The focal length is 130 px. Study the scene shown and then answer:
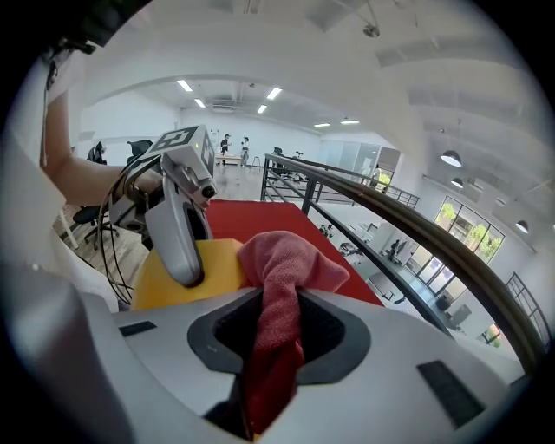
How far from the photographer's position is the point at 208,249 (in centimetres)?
10.8

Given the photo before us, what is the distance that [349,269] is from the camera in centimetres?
39.8

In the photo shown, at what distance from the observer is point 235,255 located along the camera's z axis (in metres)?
0.111
